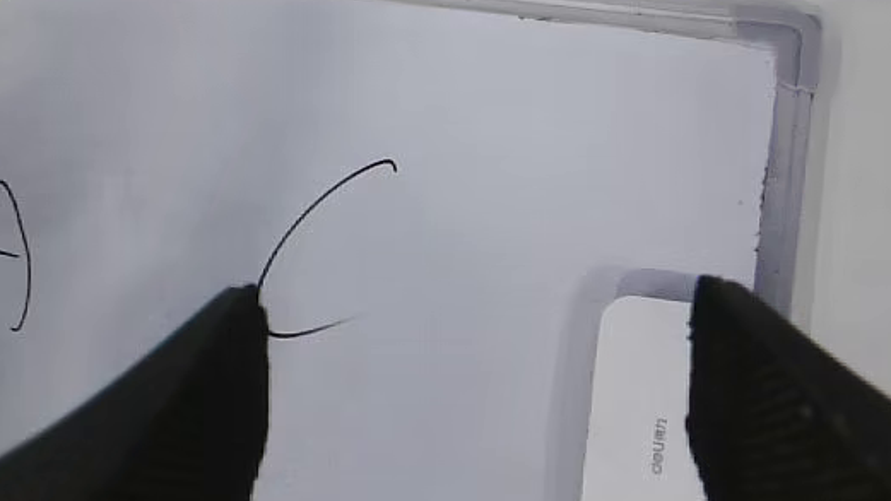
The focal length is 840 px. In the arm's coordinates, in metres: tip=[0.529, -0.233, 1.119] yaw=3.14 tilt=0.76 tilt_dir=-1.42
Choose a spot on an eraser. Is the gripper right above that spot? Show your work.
Eraser: at (649, 469)
Spot straight below the gripper: (553, 407)
Gap right in the image ≈ 0.043 m
Gap up in the image ≈ -0.028 m
Image right, in the arm's axes = (cos(yaw), sin(yaw)) = (cos(3.14), sin(3.14)) = (-1.000, 0.002)
Image up, in the arm's axes = (-sin(yaw), cos(yaw)) = (-0.002, -1.000)
Move = gap right × image right + gap up × image up = 0.043 × (-1.000, 0.002) + (-0.028) × (-0.002, -1.000) = (-0.043, 0.028) m
Goal = tip + move = (0.529, -0.233) + (-0.043, 0.028) = (0.486, -0.205) m
Length of the move = √((-0.043)² + 0.028²) = 0.051 m
Lined up (within 0.02 m)? 0.051 ≥ 0.02, so no
